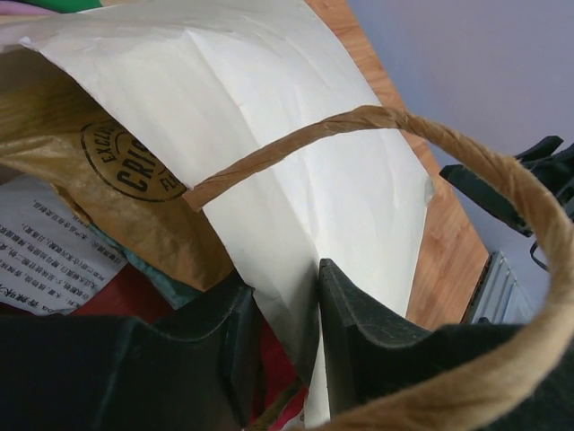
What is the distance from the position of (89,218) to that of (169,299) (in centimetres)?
5.0

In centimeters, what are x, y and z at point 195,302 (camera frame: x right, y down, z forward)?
(-2.5, 2.2, 9.1)

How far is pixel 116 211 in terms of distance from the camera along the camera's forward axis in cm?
12.6

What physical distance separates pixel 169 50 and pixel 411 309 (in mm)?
444

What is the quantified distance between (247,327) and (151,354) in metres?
0.056

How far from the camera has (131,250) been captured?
136mm

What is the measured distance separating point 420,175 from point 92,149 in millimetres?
286

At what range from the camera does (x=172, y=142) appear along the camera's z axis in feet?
0.343

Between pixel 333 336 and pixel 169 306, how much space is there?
0.358 feet

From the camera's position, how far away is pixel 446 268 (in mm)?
563

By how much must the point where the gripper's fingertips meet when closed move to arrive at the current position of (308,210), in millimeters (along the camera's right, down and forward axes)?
(8, -22, 11)

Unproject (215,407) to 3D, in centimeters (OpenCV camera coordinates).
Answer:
(-1.5, 3.7, 6.8)

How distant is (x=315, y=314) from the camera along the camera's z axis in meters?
0.131

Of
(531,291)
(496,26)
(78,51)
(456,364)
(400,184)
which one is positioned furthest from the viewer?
(531,291)

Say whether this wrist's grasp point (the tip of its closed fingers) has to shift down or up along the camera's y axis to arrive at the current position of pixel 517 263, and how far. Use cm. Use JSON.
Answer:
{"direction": "down", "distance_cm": 7.5}

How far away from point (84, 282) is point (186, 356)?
0.140 metres

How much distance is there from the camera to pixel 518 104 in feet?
2.003

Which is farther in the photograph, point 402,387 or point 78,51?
point 78,51

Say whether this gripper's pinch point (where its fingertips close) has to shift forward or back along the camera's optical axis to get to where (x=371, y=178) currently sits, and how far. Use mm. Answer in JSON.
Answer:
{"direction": "forward", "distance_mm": 84}

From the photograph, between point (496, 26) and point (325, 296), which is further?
point (496, 26)

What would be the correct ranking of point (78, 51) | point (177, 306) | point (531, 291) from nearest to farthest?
point (78, 51) < point (177, 306) < point (531, 291)

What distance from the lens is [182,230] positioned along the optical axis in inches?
5.43

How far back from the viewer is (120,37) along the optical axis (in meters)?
0.109

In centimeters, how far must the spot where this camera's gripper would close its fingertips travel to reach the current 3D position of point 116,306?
8.8

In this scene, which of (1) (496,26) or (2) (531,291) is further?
(2) (531,291)

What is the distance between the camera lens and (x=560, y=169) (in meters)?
0.298

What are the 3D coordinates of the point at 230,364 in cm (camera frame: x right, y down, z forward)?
(-1.3, 3.0, 7.2)
